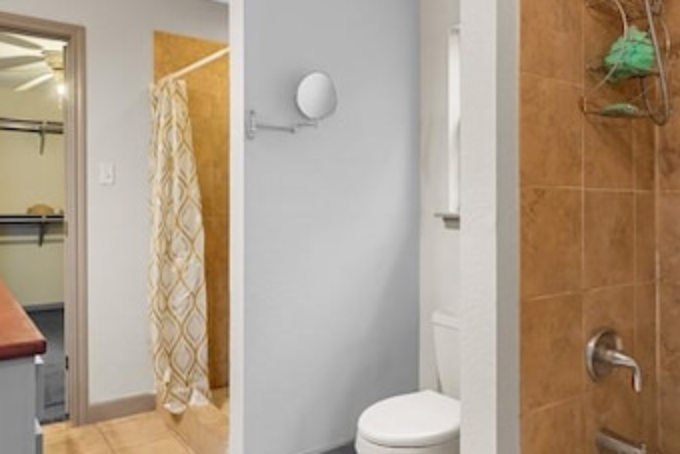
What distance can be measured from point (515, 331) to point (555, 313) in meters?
0.16

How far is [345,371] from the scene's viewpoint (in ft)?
7.88

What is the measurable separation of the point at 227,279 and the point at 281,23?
5.13 ft

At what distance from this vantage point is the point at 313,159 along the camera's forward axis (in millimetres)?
2265

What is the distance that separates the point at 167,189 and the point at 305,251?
850 millimetres

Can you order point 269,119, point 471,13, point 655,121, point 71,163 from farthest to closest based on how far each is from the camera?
point 71,163
point 269,119
point 655,121
point 471,13

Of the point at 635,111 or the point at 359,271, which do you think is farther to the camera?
the point at 359,271

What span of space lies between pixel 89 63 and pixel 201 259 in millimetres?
1146

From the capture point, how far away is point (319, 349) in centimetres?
232

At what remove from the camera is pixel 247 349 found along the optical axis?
6.91ft

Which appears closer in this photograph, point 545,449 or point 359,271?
point 545,449

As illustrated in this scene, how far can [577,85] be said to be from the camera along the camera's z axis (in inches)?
58.8

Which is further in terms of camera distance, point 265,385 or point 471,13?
point 265,385

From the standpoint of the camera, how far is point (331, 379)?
236 cm

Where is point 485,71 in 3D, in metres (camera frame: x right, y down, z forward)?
(0.35, -0.38, 1.32)

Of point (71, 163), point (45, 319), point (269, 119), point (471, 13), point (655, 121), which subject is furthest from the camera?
point (45, 319)

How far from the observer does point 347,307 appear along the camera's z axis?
240 cm

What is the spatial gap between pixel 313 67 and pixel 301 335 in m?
1.12

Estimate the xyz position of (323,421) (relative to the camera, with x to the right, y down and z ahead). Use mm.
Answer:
(-80, 837, 2347)

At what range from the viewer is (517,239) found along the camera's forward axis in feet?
4.41

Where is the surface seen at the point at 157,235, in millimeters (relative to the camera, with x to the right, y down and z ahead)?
(-912, 38, 2628)

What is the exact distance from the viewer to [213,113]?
3.10 m

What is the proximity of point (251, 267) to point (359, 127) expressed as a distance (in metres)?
0.80
